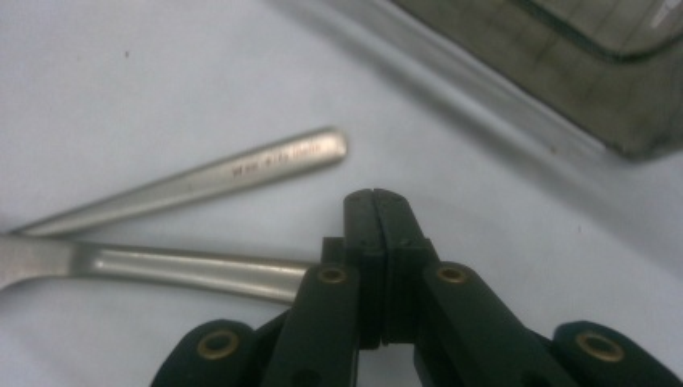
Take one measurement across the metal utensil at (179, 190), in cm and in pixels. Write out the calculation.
True size ≈ 1.0 cm
Opposite edges: (175, 175), (183, 203)
Apparent size = √((183 − 175)² + (203 − 175)²) = 29 px
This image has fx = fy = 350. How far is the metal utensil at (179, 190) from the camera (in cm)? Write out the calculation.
Depth = focal length × true size / apparent size = 350 × 1.0 / 29 = 12.1 cm
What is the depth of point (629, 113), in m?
0.10
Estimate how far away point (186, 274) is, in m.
0.11
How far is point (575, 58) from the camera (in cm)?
10.3
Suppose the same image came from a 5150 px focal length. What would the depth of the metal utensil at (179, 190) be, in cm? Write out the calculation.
Depth = focal length × true size / apparent size = 5150 × 1.0 / 29 = 177.6 cm
